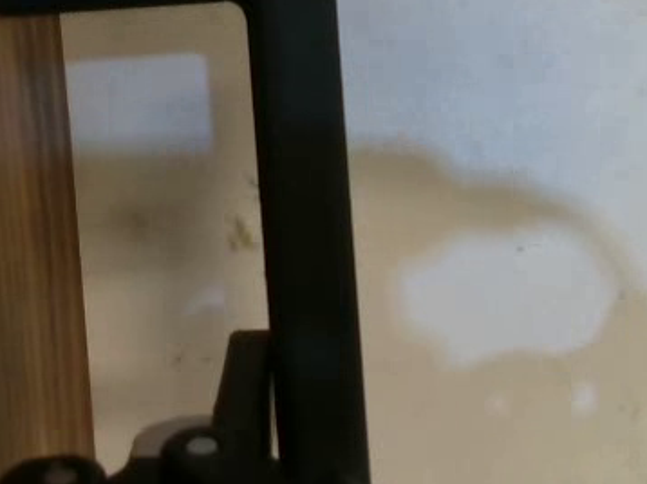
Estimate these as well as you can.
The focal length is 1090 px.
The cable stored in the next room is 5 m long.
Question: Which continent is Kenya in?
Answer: Africa

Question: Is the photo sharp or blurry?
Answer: Rather blurry

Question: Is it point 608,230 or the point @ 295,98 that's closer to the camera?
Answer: the point @ 295,98

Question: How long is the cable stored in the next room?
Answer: 5 m

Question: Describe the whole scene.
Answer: A thick black bar runs down the middle of a close-up view, joined to another dark strip along the top left. Behind it is a pale beige, shiny surface with soft white and bluish reflections, and a brown wood-grain strip runs down the left edge. Dark parts, possibly belonging to the gripper, show at the bottom left.

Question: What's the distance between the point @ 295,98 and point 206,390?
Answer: 9.7 cm

